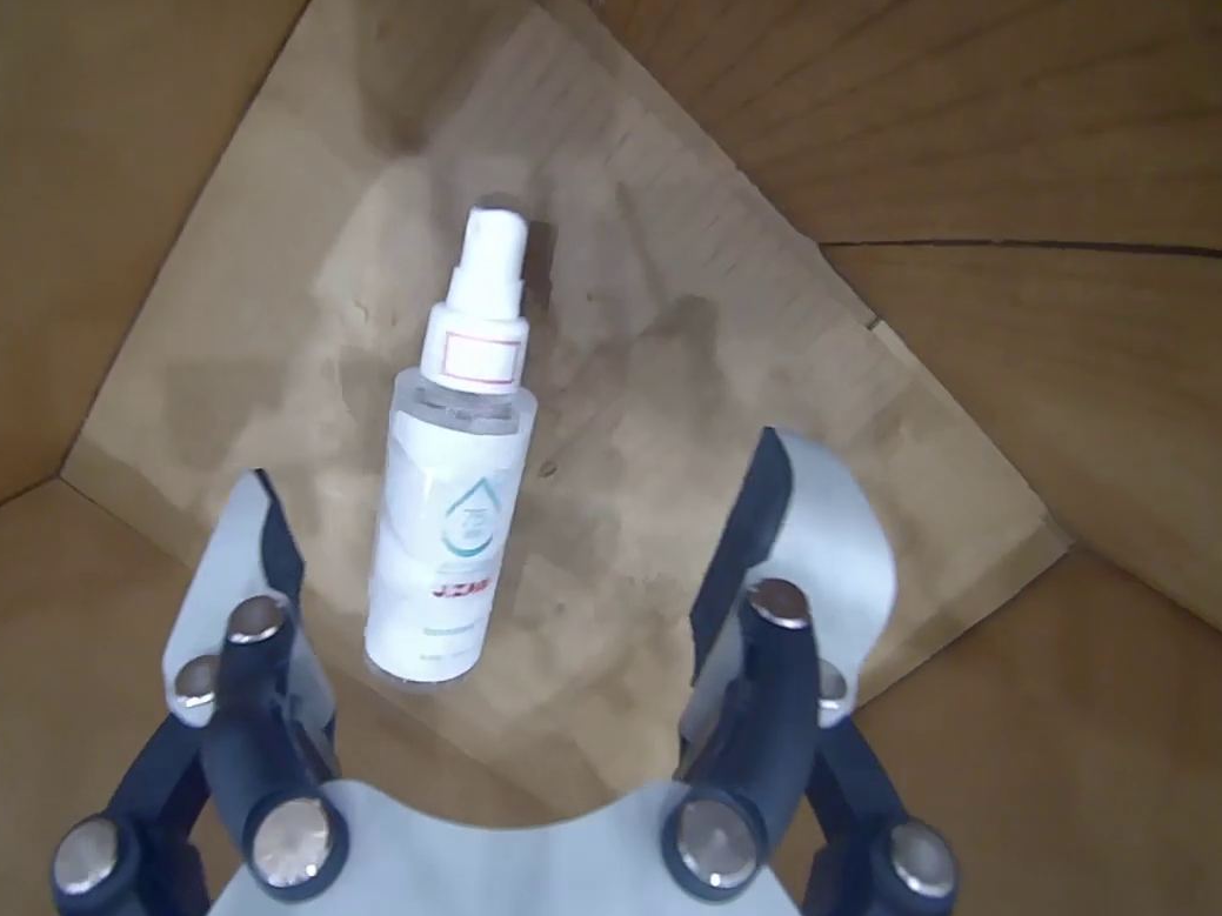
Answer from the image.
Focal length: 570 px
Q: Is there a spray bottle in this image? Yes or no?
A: Yes
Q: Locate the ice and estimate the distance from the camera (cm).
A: I can't spot any ice.
